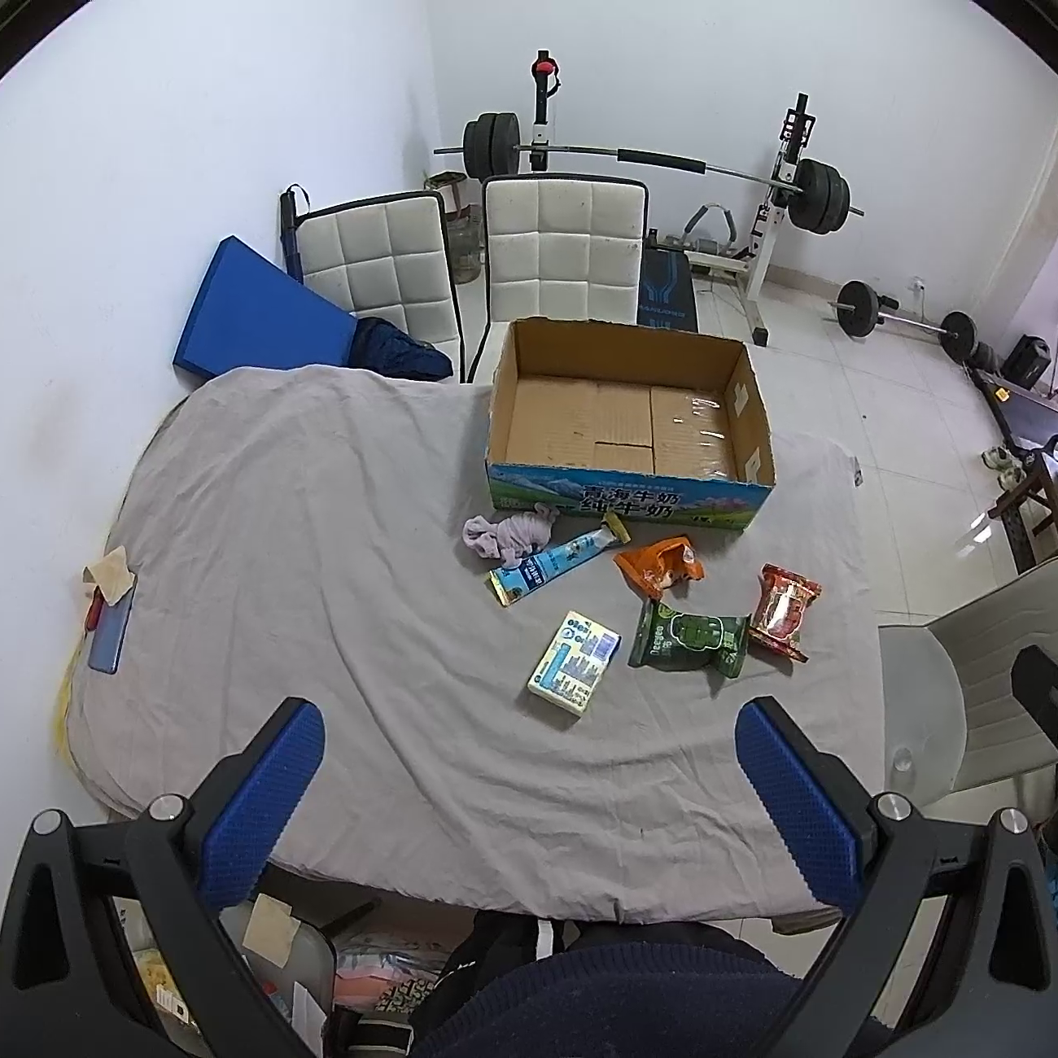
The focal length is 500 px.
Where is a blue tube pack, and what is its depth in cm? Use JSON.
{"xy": [554, 564], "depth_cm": 56.1}
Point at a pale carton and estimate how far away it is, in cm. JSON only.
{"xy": [574, 664], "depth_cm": 48.2}
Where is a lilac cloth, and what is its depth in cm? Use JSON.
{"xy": [509, 534], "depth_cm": 55.6}
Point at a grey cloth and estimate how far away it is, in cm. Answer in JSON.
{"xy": [330, 587], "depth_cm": 56.2}
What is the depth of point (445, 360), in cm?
112.5
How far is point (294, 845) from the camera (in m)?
0.42
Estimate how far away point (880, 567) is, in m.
1.32
